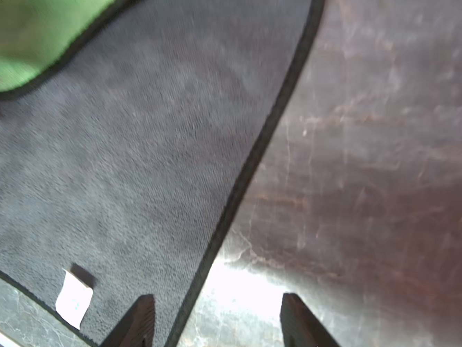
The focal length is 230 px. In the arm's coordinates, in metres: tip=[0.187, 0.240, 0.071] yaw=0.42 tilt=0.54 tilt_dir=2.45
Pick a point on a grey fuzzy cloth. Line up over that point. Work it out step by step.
Grey fuzzy cloth: pixel (92, 175)
Spot straight below the gripper: (239, 260)
Gap right in the image ≈ -0.115 m
Gap up in the image ≈ 0.052 m
Image right, in the arm's axes = (cos(yaw), sin(yaw)) = (cos(0.42), sin(0.42)) = (0.913, 0.408)
Image up, in the arm's axes = (-sin(yaw), cos(yaw)) = (-0.408, 0.913)
Move = gap right × image right + gap up × image up = -0.115 × (0.913, 0.408) + 0.052 × (-0.408, 0.913) = (-0.126, 0.001) m
New position = tip + move = (0.187, 0.240) + (-0.126, 0.001) = (0.061, 0.241) m
Distance to move = √((-0.126)² + 0.001²) = 0.126 m
Lined up to begin with (within 0.02 m)? 0.126 ≥ 0.02, so no
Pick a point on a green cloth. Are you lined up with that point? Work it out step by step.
Green cloth: pixel (21, 20)
Spot straight below the gripper: (239, 260)
Gap right in the image ≈ -0.179 m
Gap up in the image ≈ 0.170 m
Image right, in the arm's axes = (cos(yaw), sin(yaw)) = (cos(0.42), sin(0.42)) = (0.913, 0.408)
Image up, in the arm's axes = (-sin(yaw), cos(yaw)) = (-0.408, 0.913)
Move = gap right × image right + gap up × image up = -0.179 × (0.913, 0.408) + 0.170 × (-0.408, 0.913) = (-0.233, 0.082) m
New position = tip + move = (0.187, 0.240) + (-0.233, 0.082) = (-0.046, 0.322) m
Distance to move = √((-0.233)² + 0.082²) = 0.247 m
Lined up (within 0.02 m)? 0.247 ≥ 0.02, so no
